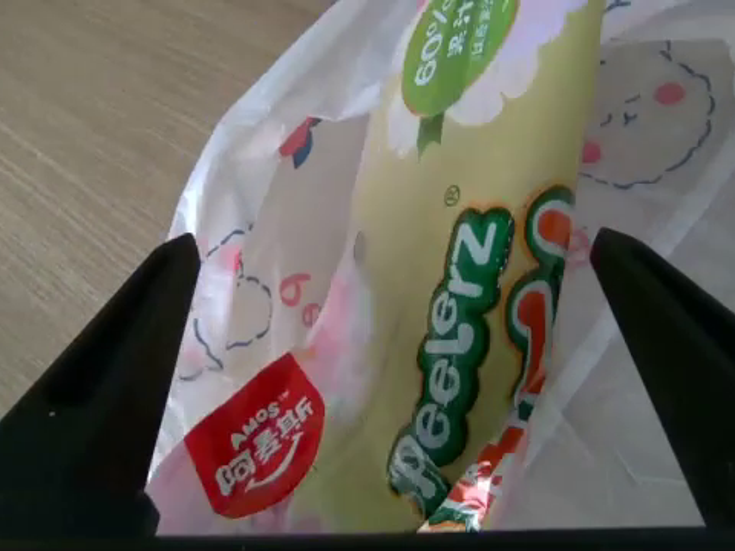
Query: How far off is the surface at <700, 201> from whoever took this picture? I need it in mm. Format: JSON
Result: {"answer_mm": 218}
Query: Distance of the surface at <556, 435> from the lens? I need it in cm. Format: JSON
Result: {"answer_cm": 20.8}
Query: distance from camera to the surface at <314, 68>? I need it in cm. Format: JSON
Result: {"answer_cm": 13.6}
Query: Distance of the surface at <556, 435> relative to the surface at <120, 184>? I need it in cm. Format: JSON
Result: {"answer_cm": 25.4}
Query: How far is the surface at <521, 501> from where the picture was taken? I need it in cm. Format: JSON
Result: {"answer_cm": 20.3}
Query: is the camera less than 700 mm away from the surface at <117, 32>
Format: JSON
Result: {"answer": true}
